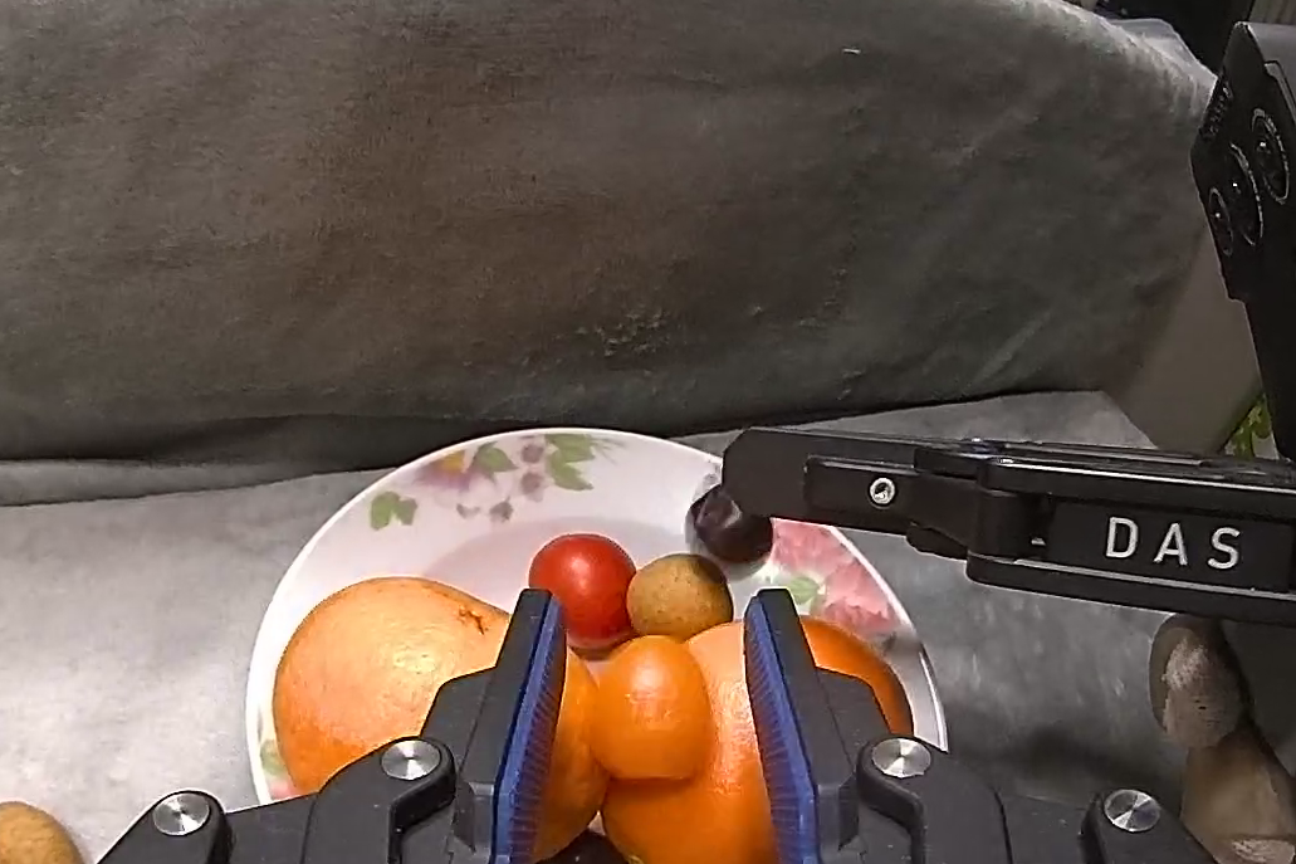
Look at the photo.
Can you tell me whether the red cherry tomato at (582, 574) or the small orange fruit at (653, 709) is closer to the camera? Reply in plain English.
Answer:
Comparing the red cherry tomato at (582, 574) and the small orange fruit at (653, 709), the smaller distance from the camera belongs to the small orange fruit.
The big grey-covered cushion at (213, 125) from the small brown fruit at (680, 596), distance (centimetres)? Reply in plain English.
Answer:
Going straight from the big grey-covered cushion at (213, 125) to the small brown fruit at (680, 596) covers 16.9 centimetres.
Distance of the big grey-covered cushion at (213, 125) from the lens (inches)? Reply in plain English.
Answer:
From the viewpoint of this photo, the big grey-covered cushion at (213, 125) is 6.3 inches away.
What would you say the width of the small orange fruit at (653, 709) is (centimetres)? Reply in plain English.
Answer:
To grasp the small orange fruit at (653, 709), the gripper must open about 2.1 centimetres.
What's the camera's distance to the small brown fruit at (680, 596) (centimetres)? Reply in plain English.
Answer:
From where the picture was taken, the small brown fruit at (680, 596) is about 19.3 centimetres away.
